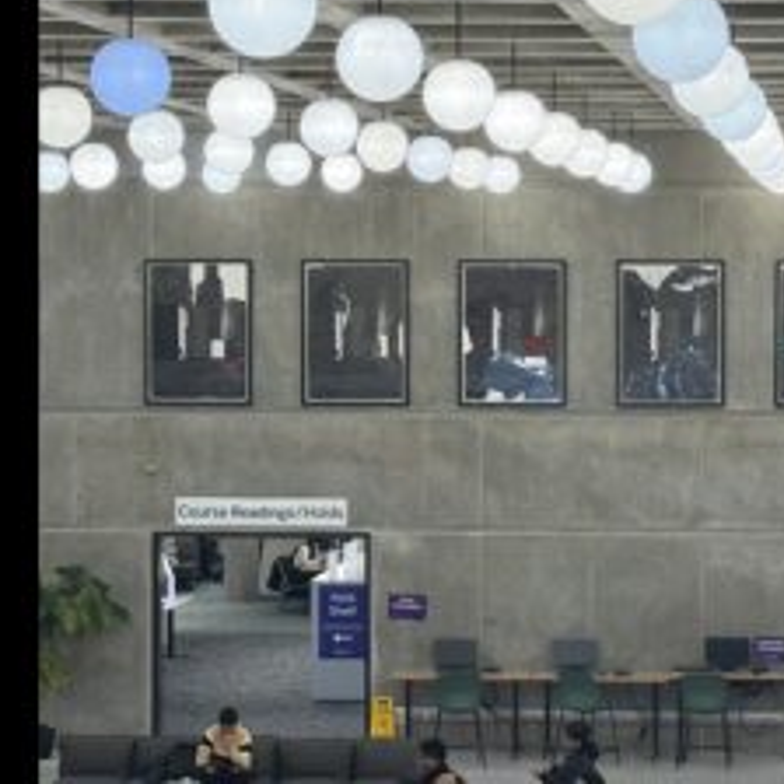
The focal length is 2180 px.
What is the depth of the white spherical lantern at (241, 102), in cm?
684.0
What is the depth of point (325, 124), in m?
7.727
